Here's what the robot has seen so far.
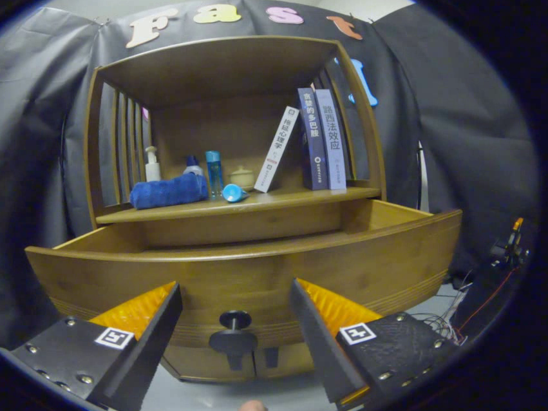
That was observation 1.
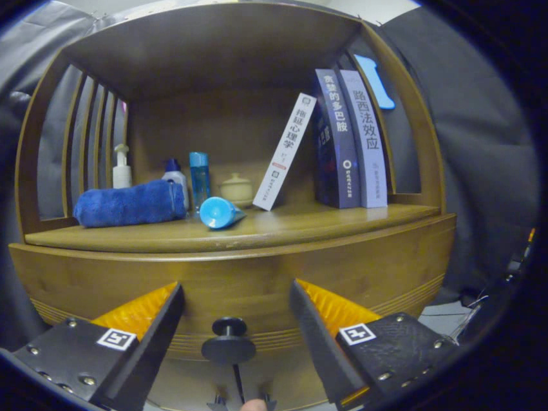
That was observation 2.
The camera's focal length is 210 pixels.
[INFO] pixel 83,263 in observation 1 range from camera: 132 mm.
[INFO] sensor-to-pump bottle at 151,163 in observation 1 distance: 548 mm.
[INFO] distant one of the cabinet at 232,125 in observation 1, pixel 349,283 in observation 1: The cabinet at 232,125 in observation 1.
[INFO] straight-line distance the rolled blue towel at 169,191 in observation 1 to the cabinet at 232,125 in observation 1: 390 mm.
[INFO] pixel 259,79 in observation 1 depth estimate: 539 mm.
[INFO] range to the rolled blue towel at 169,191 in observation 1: 410 mm.
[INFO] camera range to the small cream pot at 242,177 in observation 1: 582 mm.
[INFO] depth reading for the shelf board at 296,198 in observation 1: 367 mm.
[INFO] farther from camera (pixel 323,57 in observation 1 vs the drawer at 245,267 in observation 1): Pixel 323,57 in observation 1.
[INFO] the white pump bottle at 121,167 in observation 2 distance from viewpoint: 391 mm.
